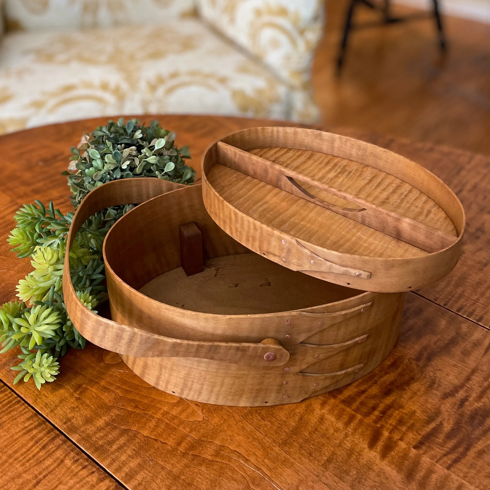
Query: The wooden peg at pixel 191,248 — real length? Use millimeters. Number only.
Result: 53
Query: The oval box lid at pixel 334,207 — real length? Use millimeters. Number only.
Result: 252
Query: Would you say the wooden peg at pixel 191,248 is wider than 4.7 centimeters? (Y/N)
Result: N.
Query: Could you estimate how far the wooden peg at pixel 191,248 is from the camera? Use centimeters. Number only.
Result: 87.3
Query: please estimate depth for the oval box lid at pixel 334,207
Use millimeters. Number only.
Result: 799
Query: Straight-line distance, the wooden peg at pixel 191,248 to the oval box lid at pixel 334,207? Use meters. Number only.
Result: 0.163
